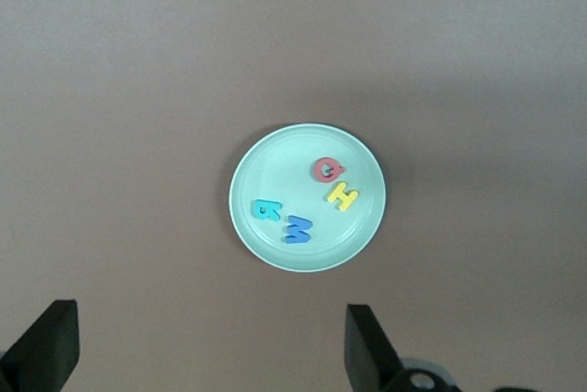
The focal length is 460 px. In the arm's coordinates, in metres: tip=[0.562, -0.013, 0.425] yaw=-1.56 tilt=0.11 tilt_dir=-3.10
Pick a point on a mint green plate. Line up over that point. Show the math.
Mint green plate: at (263, 186)
Where the gripper would land: (232, 139)
Error right in the image: about 0.039 m
Error up in the image: about -0.062 m
Image right, in the arm's axes = (cos(yaw), sin(yaw)) = (cos(-1.56), sin(-1.56)) = (0.011, -1.000)
Image up, in the arm's axes = (-sin(yaw), cos(yaw)) = (1.000, 0.011)
Move = error right * image right + error up * image up = 0.039 * (0.011, -1.000) + (-0.062) * (1.000, 0.011) = (-0.062, -0.040) m
New position = tip + move = (0.562, -0.013) + (-0.062, -0.040) = (0.500, -0.053) m
Length of the move = sqrt((-0.062)^2 + (-0.040)^2) = 0.074 m
Lined up before moving (within 0.02 m)? 0.074 >= 0.02, so no
